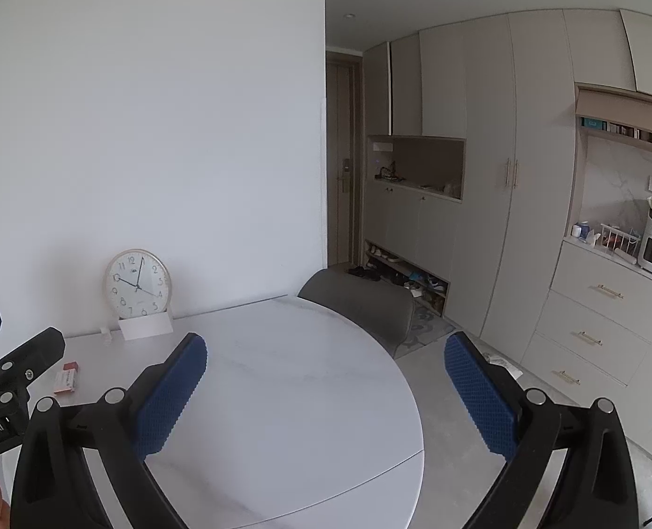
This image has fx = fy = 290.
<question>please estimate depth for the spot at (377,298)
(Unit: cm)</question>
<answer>102.9 cm</answer>
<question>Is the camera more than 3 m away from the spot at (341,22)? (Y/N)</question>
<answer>N</answer>
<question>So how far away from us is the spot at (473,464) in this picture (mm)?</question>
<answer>1025 mm</answer>
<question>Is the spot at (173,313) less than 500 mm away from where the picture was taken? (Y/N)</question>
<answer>N</answer>
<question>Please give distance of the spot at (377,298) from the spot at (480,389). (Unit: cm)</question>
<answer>95.6 cm</answer>
